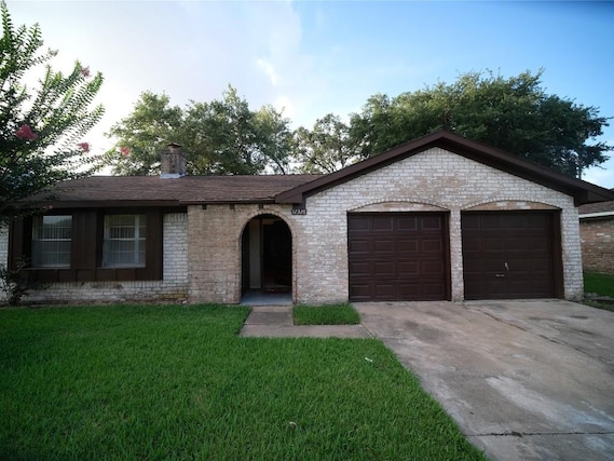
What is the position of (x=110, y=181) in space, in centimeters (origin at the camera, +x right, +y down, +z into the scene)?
(-701, -173, 982)

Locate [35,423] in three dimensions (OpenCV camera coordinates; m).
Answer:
(-2.46, 1.75, 2.46)

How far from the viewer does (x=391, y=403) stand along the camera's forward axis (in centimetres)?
295

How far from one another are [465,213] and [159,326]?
811 cm

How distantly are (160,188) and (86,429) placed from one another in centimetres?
775

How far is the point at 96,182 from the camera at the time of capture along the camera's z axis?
31.0 feet

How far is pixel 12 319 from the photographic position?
5.86m

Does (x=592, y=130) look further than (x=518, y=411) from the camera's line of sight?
Yes

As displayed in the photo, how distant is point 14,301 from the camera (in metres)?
7.18

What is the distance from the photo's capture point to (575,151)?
65.6 feet

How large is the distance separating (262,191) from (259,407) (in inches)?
251

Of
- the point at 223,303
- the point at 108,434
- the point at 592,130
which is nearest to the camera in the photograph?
the point at 108,434

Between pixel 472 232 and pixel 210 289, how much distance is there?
7.32 metres

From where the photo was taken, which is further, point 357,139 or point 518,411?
point 357,139

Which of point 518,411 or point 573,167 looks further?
point 573,167

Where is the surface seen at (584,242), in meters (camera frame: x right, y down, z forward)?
(13.35, 0.57, 14.58)

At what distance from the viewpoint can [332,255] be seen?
7.66 m

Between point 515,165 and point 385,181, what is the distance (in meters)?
3.48

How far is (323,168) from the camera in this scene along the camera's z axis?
26.8 meters

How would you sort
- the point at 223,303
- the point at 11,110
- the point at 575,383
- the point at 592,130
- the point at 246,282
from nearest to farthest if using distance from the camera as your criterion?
the point at 575,383 < the point at 11,110 < the point at 223,303 < the point at 246,282 < the point at 592,130

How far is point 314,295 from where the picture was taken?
298 inches

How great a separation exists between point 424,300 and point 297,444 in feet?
21.3

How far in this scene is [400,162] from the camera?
8.02 m
